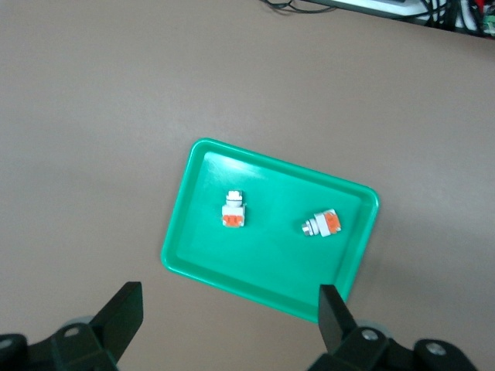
Measured sideways from the fingers, the position of the green tray located at (265, 262) is 4 cm to the right.
